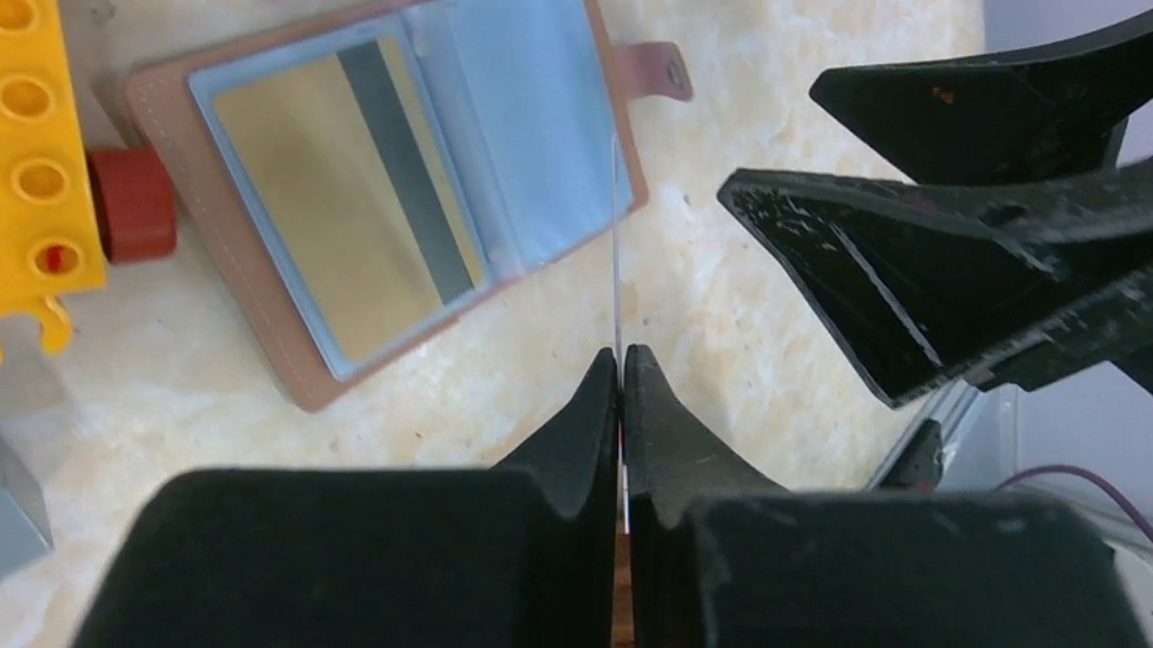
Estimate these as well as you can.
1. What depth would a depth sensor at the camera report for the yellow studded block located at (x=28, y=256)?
I'd estimate 13.2 centimeters.
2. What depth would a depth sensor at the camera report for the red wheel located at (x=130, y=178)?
I'd estimate 14.7 centimeters.
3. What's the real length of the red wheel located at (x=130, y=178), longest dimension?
About 2.5 centimeters.
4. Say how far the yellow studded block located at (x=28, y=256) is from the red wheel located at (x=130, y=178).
They're about 2.5 centimeters apart.
